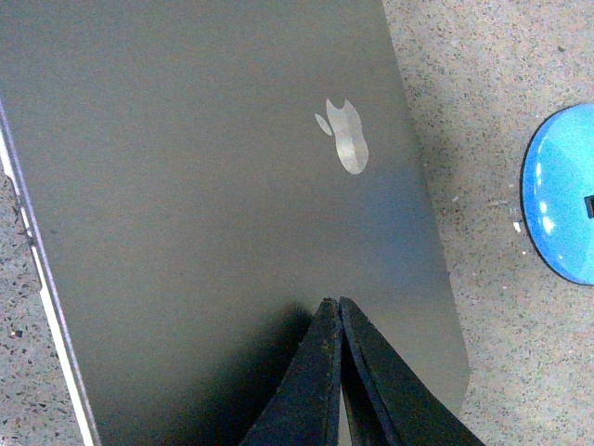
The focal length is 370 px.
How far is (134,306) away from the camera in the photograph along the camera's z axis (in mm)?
67

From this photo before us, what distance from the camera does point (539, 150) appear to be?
267 millimetres

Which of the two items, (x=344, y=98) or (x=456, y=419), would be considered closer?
(x=456, y=419)

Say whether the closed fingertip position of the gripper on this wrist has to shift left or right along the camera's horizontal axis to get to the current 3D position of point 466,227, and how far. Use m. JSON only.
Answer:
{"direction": "right", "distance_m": 0.108}

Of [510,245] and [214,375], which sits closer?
[214,375]

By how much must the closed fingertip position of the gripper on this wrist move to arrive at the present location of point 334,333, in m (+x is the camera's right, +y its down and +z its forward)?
(0.000, 0.001, -0.019)

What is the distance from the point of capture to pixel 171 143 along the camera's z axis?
0.076m

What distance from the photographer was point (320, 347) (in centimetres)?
7.6

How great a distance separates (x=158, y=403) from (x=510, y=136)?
0.290 m

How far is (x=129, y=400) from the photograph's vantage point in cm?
6.4

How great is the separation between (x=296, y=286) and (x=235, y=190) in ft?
0.102

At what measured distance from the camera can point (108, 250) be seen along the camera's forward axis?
6.5 centimetres

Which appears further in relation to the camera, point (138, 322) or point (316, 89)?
point (316, 89)

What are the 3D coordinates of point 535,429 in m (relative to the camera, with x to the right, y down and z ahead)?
(0.171, 0.146, 0.264)

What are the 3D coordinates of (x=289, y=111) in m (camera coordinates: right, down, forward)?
(-0.002, -0.033, 0.107)

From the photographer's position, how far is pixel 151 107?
0.074m

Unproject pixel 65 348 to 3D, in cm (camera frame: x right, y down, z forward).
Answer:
(-3.7, 1.9, 5.8)

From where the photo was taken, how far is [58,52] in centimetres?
6.3

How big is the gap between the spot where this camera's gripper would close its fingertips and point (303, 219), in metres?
0.026

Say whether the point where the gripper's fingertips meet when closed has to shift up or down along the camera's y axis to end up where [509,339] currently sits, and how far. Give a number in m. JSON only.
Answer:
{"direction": "down", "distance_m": 0.057}

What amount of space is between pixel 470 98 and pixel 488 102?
17 mm

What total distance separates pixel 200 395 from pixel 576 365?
1.049 feet

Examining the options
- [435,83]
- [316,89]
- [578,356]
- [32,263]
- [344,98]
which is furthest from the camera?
[578,356]

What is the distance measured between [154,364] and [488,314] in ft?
0.816

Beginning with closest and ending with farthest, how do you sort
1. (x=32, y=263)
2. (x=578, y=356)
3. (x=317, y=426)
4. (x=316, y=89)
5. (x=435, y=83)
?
(x=317, y=426) < (x=316, y=89) < (x=32, y=263) < (x=435, y=83) < (x=578, y=356)

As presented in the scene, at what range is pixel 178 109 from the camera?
78mm
